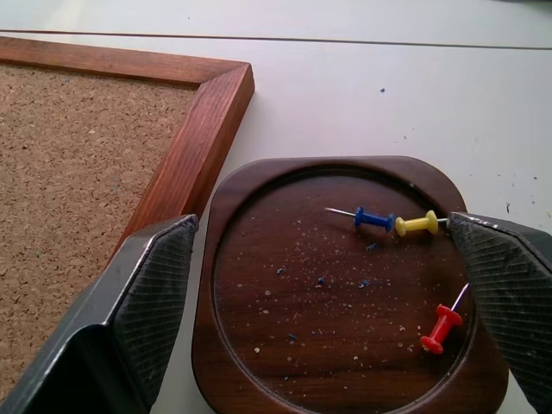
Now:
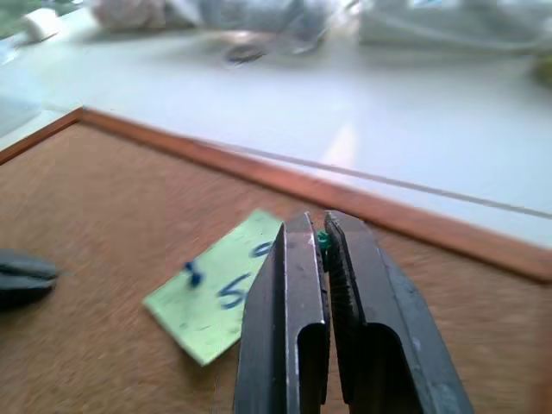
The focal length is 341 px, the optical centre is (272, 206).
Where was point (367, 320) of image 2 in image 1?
on the gripper
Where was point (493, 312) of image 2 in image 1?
[146, 120]
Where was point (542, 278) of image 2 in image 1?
[192, 83]
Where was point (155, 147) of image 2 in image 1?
out of view
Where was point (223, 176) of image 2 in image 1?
out of view
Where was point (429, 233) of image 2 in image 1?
[107, 67]
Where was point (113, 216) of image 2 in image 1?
out of view
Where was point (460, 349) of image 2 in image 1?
[109, 155]
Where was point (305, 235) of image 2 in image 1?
moved
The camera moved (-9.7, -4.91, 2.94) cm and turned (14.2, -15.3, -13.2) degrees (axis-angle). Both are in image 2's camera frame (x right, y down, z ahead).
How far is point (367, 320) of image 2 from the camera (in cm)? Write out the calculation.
In image 1: it moves with the camera, so can't triangulate
Depth ≈ 5.8 cm
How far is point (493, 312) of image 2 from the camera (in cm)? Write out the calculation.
In image 1: (146, 120)
Lens distortion: small
Corrected for the turn = (146, 120) rotated by (-14.2, 15.3, 13.2) degrees = (256, 194)
Shift in x = 256 - 493 = -237 px
Pixels from centre = 256 - 272 = -16 px
Depth = (focal length · move right - pixels from centre · move ahead) / shift = (341 · (-9.7) - (-16) · 2.94) / (-237) = (-3307.7 - (-47.04)) / (-237) = -3260.66 / (-237) = 13.8 cm
